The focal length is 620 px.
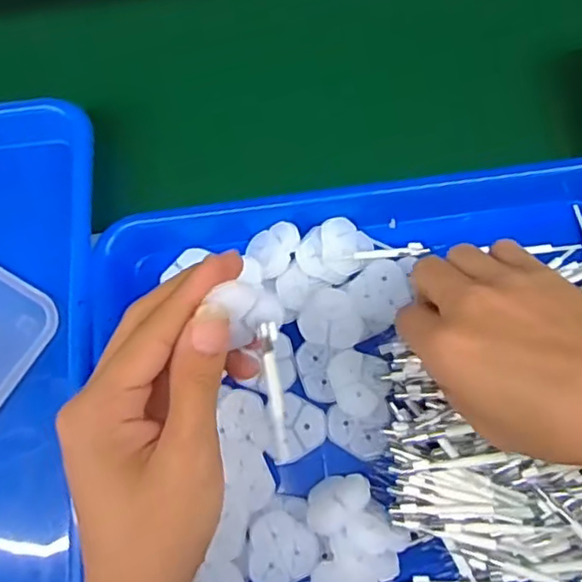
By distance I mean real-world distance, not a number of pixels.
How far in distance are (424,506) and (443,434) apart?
1.45 inches

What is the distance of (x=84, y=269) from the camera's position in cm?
36.9

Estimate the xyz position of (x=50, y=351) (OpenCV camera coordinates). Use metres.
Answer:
(-0.146, 0.036, 0.390)

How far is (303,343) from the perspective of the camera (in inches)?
14.48

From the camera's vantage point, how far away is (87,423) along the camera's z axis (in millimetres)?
249

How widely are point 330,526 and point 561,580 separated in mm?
121

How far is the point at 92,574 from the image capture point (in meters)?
0.256

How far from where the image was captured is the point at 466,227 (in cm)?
38.5

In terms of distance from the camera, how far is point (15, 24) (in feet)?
1.979

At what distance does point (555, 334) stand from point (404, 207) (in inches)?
6.38

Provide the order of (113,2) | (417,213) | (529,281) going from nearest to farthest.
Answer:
(529,281), (417,213), (113,2)

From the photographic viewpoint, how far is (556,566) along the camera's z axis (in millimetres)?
319

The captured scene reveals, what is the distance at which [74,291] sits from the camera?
366mm

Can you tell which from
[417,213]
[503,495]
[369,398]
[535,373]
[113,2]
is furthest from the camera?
[113,2]

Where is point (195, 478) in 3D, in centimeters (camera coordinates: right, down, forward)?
(-3.6, 7.3, 24.9)

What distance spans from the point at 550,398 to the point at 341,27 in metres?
0.595

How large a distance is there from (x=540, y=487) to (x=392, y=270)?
14.0 centimetres

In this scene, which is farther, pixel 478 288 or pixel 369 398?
pixel 369 398

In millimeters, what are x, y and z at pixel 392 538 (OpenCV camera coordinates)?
(53, 128, 325)

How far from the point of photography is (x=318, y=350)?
0.369 m

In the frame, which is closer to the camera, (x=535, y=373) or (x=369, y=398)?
(x=535, y=373)

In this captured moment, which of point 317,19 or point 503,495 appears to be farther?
point 317,19

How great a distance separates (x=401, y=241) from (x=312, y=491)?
0.158 metres
